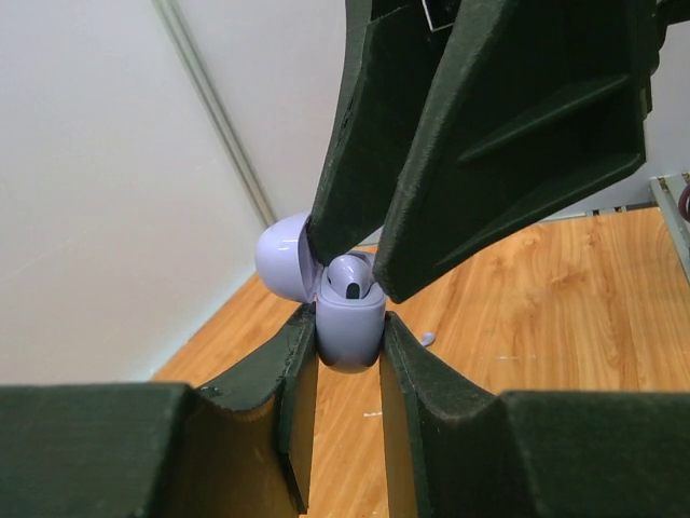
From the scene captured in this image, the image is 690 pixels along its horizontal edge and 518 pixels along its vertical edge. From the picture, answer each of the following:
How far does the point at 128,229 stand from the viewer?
69.1cm

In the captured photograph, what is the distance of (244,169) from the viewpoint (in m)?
0.918

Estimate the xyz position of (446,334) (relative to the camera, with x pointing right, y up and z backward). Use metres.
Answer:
(0.114, -0.085, -0.506)

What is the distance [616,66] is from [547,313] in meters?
0.414

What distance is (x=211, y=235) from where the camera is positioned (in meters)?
0.841

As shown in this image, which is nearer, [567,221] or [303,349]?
[303,349]

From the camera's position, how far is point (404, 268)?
10.1 centimetres

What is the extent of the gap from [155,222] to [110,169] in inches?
4.37

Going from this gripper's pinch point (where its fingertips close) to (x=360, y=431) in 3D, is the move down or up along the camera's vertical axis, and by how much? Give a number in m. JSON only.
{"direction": "down", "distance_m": 0.151}

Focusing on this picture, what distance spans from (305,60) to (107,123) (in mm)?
351

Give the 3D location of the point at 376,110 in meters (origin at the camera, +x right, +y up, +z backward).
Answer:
(0.008, 0.049, -0.136)

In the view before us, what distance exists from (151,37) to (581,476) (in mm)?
926

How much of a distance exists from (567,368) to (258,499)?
0.406 metres

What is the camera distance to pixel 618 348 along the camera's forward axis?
0.397 m

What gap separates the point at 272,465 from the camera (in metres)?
0.067

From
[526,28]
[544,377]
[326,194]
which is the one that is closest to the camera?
[526,28]

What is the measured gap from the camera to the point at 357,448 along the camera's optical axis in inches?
15.99

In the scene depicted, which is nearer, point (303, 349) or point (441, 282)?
point (303, 349)

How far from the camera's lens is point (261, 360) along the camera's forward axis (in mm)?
93

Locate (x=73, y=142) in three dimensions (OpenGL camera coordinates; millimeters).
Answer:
(-418, 180, -627)

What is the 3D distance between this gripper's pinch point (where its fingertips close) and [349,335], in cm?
3.5

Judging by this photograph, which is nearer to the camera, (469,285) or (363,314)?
(363,314)

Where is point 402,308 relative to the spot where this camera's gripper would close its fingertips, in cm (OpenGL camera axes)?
(7.1, -4.4, -43.5)

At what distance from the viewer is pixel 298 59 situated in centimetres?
75.9

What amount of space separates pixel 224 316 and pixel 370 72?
69.1cm

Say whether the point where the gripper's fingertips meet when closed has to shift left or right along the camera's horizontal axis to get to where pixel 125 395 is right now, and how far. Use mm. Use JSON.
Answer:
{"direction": "left", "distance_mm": 17}

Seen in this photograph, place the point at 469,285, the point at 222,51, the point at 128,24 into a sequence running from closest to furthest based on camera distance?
the point at 469,285 < the point at 128,24 < the point at 222,51
